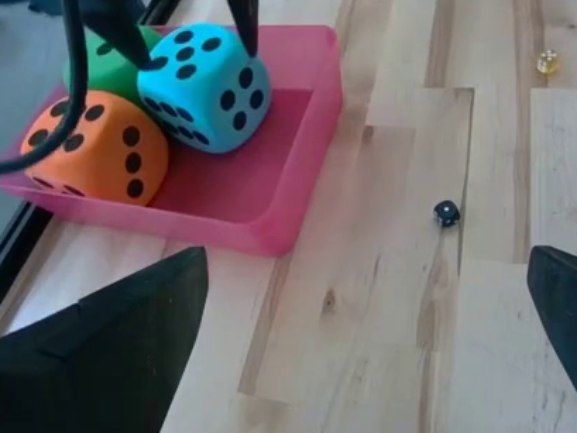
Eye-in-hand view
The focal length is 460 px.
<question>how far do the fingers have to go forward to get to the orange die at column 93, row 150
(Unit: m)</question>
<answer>Approximately 0.223 m.</answer>
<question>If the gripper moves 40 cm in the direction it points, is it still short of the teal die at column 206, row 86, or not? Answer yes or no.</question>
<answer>No.</answer>
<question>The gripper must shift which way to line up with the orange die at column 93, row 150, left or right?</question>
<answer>Left.</answer>
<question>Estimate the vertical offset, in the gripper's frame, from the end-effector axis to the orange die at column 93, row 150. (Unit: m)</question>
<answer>Down by 0.035 m.</answer>
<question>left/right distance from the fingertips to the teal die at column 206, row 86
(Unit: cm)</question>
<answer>Left by 10.5 cm.</answer>
